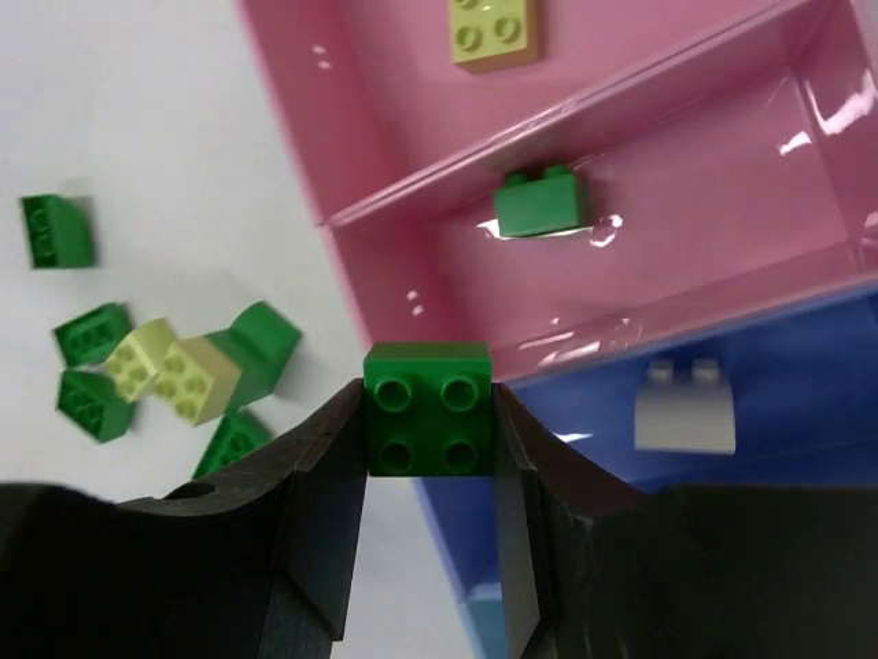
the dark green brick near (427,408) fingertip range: 0.7 in.
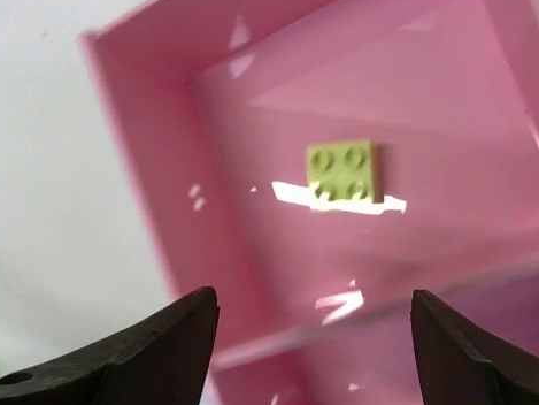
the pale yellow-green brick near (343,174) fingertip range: 3.2 in.
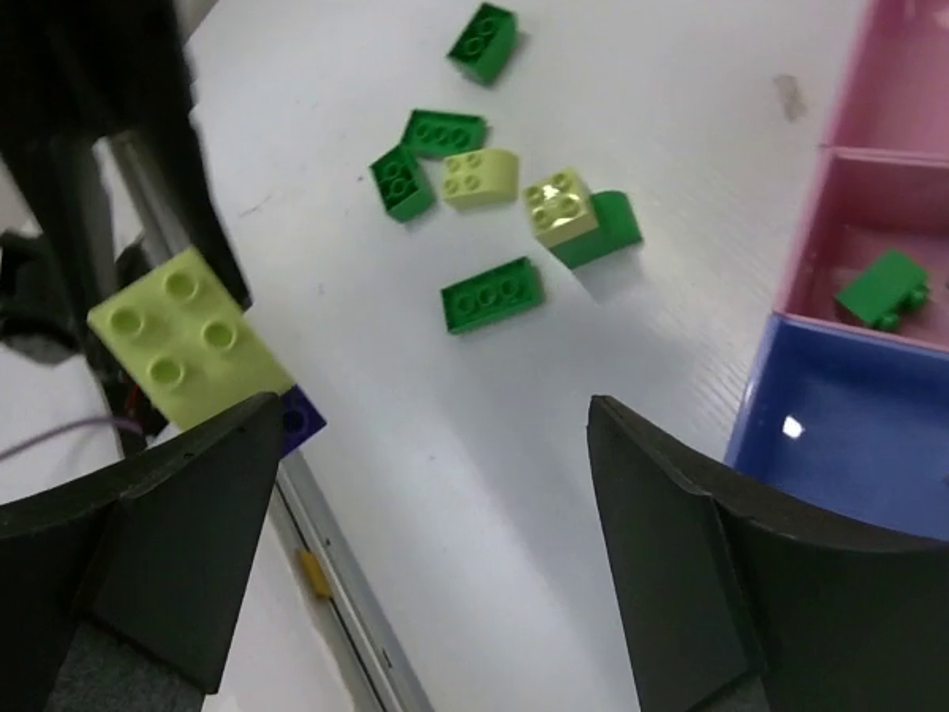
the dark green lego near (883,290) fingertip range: 9.0 in.
